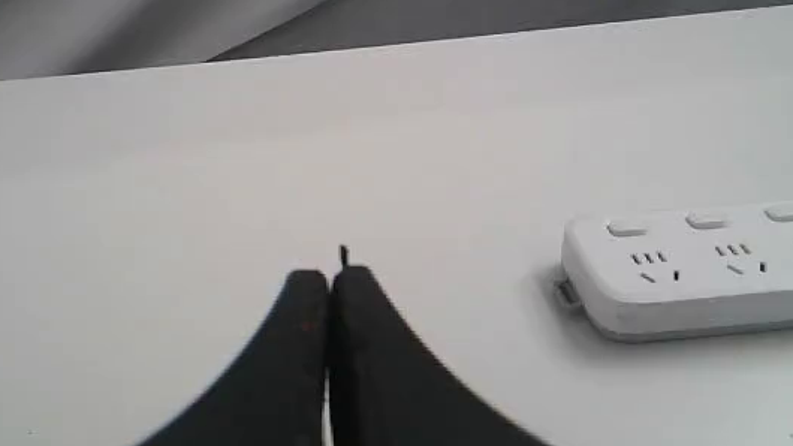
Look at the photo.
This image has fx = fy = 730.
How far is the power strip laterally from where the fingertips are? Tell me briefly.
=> Something like 6 inches right.
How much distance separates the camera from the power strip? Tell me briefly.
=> Roughly 13 inches.
